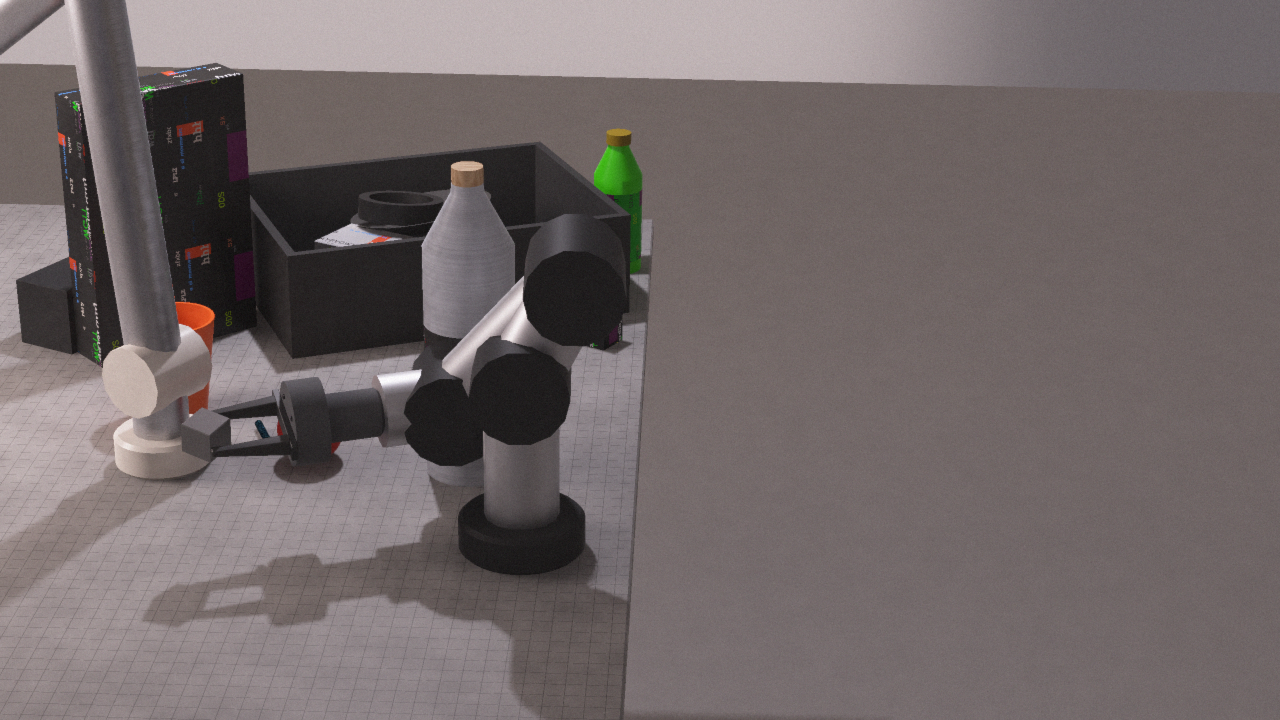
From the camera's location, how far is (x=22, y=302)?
2420 mm

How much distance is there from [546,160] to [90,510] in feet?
2.82

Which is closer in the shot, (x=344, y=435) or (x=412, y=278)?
(x=344, y=435)

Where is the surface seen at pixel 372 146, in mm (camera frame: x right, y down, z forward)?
(-761, -608, 6247)

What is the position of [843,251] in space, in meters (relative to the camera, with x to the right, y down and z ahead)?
(0.510, -0.272, 5.505)

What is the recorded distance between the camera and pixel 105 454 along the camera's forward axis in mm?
2180

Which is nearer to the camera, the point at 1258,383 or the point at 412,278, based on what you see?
the point at 412,278

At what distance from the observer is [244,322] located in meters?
2.48

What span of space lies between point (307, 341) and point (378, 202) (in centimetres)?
21.9

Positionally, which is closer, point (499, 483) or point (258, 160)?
point (499, 483)

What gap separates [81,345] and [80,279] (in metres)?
0.08

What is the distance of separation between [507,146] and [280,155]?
3530mm

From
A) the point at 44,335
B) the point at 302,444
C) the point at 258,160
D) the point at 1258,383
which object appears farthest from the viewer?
the point at 258,160

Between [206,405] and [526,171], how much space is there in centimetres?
64.5

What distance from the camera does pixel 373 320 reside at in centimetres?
243.2

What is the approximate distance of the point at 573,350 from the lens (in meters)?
1.92

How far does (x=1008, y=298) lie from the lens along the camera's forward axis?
522.2 cm

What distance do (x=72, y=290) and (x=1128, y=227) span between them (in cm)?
383.0

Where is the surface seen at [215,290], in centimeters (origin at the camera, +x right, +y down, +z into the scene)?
(-47.3, -7.7, 244.4)

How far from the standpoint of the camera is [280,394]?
6.591 feet

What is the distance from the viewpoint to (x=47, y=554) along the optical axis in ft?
6.51

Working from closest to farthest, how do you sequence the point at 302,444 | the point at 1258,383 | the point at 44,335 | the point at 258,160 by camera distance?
the point at 302,444, the point at 44,335, the point at 1258,383, the point at 258,160

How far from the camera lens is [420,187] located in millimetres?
2712
